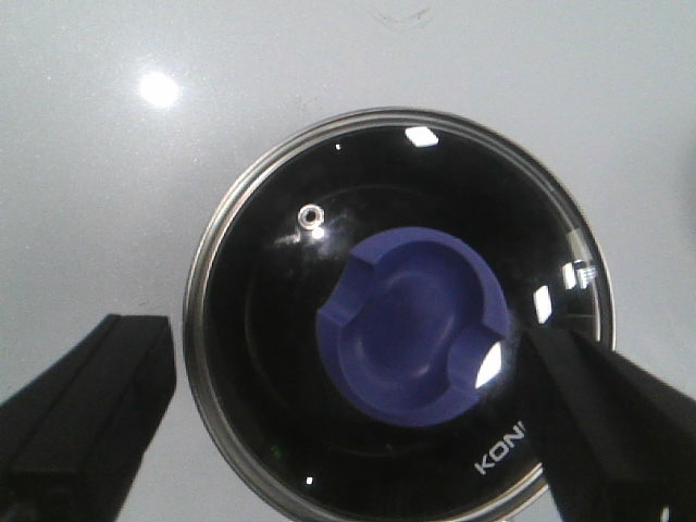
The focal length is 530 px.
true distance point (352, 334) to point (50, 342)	214 mm
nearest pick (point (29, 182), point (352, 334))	point (352, 334)
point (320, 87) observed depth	320 mm
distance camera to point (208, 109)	317 mm
